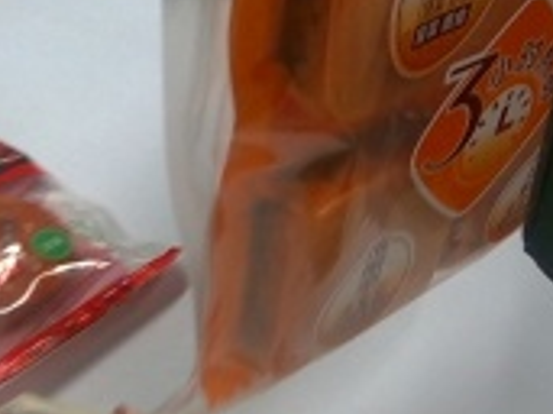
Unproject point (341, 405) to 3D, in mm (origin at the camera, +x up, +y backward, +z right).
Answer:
(-74, -278, 23)

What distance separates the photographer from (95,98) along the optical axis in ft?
1.358

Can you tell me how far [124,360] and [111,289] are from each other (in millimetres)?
30

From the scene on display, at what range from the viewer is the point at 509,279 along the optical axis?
0.353 m

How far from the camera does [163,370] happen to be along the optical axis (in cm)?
27.3

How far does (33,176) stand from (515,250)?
239 millimetres

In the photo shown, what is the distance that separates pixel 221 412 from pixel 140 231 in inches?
4.01

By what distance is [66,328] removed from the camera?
0.266m

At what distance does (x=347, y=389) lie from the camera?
11.19 inches

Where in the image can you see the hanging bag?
(399, 53)

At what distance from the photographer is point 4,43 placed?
44.8cm

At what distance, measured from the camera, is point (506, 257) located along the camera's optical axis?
36.5 centimetres

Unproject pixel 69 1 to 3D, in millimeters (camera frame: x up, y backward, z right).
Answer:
(158, -514, -159)

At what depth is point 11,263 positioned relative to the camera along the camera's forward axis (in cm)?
26.9

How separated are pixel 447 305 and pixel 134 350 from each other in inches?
5.56
